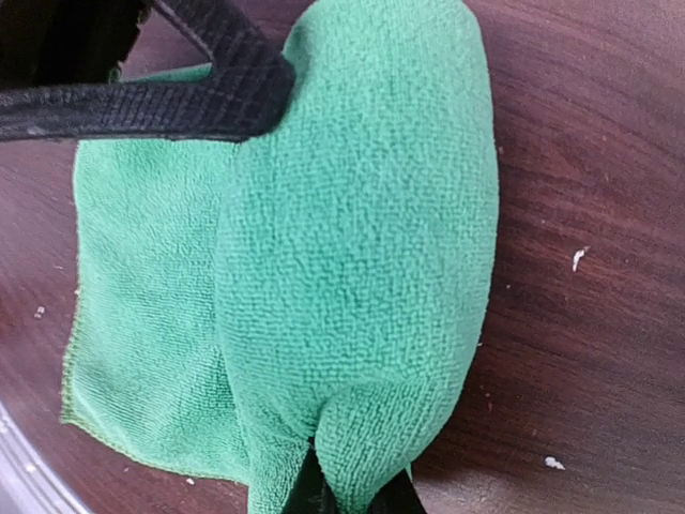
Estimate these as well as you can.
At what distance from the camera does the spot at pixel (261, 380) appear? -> Its depth is about 8.1 cm.
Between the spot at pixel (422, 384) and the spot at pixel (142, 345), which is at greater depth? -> It's the spot at pixel (142, 345).
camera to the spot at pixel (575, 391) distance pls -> Its depth is about 9.4 cm.
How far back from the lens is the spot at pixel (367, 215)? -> Approximately 7.3 cm.
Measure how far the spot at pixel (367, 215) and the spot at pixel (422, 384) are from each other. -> It comes to 3.7 cm.
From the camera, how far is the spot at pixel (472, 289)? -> 7.6 cm.
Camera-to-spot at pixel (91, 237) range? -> I'd estimate 13.4 cm.
